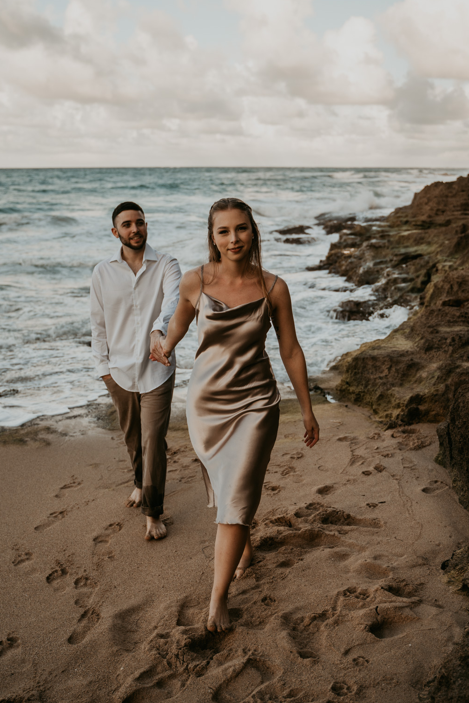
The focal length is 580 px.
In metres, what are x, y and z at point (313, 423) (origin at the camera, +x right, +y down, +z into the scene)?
(0.38, 0.35, 2.85)

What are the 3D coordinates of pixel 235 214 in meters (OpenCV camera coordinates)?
(0.01, -0.62, 2.63)

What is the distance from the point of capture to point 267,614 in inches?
106

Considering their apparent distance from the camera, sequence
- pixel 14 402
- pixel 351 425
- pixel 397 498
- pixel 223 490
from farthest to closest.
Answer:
pixel 14 402 > pixel 351 425 > pixel 397 498 > pixel 223 490

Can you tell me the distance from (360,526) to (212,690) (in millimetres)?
1482

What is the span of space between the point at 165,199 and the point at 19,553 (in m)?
35.6

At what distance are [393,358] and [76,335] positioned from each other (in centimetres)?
541

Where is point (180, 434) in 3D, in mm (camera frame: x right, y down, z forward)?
(-511, 779, 5476)

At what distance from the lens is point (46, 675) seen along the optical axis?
2428 millimetres

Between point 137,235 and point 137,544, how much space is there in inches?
74.7

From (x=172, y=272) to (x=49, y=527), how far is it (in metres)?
1.83

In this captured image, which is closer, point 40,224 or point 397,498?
point 397,498

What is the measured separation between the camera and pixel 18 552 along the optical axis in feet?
11.4

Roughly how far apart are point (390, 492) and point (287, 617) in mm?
1384

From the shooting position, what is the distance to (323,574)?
2.93 m

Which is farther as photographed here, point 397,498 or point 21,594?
point 397,498

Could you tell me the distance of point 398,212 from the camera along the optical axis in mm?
17543

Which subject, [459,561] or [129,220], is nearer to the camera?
[459,561]

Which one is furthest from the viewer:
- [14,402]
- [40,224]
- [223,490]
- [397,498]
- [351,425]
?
[40,224]

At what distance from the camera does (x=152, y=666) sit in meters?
2.40

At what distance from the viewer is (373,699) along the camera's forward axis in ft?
6.81

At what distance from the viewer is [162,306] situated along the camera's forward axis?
3581 mm

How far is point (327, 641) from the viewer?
244 centimetres
